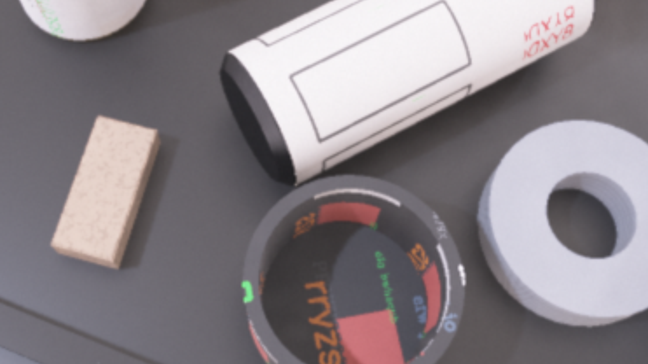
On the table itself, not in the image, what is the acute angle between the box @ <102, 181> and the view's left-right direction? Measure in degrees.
76
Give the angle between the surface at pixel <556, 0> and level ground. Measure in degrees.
41
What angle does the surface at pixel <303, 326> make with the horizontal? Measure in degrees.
0
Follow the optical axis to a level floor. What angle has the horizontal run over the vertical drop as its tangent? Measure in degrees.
19
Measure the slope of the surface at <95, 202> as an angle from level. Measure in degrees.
0
